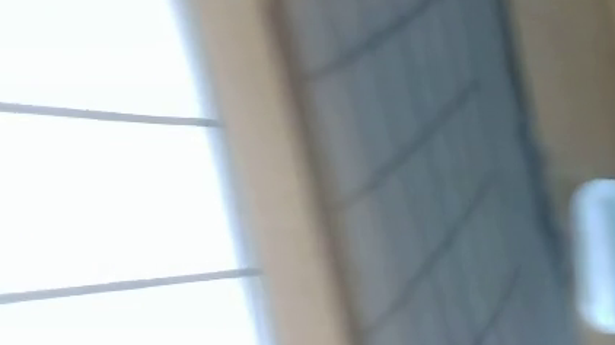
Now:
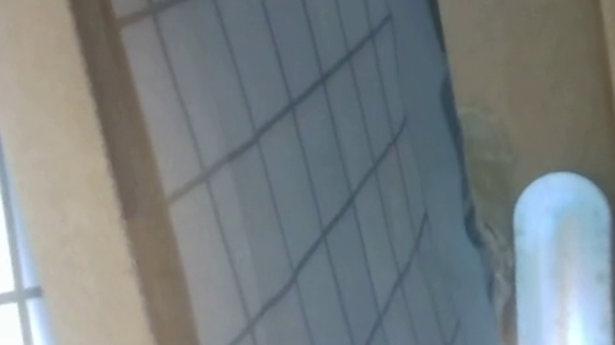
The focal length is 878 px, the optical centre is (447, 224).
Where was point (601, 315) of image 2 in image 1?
out of view
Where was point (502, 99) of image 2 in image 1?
[568, 132]
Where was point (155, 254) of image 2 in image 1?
[338, 243]
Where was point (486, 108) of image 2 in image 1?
[558, 138]
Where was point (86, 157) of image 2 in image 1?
[295, 179]
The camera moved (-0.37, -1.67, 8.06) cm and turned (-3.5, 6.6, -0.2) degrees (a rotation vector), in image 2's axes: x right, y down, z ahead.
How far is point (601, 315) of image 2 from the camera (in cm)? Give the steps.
Same point in image 1: out of view, so can't triangulate
Depth by eye ≈ 14.5 cm
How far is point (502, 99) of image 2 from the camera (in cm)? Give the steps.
Same point in image 1: (568, 132)
Lens distortion: small
Without the rotation = (568, 132) rotated by (3.5, -6.6, 0.2) degrees = (467, 79)
Shift in x = 467 - 502 = -35 px
Pixels from centre = 467 - 447 = 20 px
Depth = (focal length × move right - pixels from centre × move ahead) / shift = (878 × (-0.37) - 20 × 8.06) / (-35) = (-324.86 - 161.2) / (-35) = -486.06 / (-35) = 13.9 cm
